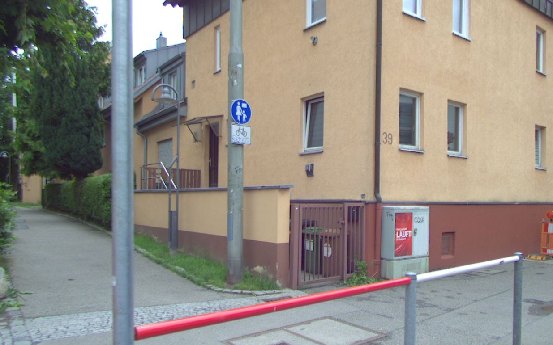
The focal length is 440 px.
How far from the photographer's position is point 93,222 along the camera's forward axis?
49.8 ft

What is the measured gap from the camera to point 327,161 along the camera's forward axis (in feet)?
31.5

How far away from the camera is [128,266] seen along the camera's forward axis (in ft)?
27.7

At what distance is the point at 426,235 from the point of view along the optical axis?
899cm

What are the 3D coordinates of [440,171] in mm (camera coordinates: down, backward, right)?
(-11, -9944, 3675)

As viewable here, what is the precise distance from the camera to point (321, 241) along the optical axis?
29.6ft

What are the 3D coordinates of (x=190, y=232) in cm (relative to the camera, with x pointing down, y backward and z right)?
(130, -987, -191)

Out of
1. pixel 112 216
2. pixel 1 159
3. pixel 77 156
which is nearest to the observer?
pixel 112 216

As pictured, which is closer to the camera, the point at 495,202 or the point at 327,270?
the point at 327,270

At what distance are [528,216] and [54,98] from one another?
49.9 feet

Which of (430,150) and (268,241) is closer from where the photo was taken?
(268,241)

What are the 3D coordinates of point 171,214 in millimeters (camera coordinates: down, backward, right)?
(908, -9865, -2325)

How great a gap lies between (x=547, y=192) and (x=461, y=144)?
450 cm

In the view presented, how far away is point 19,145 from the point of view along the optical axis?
19909 millimetres

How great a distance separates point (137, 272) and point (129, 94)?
695 cm

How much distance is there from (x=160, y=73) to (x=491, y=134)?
11.6 m

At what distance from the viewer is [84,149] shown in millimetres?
15254

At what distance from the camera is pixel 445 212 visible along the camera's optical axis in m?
9.99

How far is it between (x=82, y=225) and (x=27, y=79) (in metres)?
9.42

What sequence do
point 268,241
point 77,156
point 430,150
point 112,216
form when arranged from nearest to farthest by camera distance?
point 268,241 < point 430,150 < point 112,216 < point 77,156

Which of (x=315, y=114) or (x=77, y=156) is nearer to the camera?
(x=315, y=114)

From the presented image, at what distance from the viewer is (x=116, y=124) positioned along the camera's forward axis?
2198 cm

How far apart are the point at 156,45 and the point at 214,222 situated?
302 inches
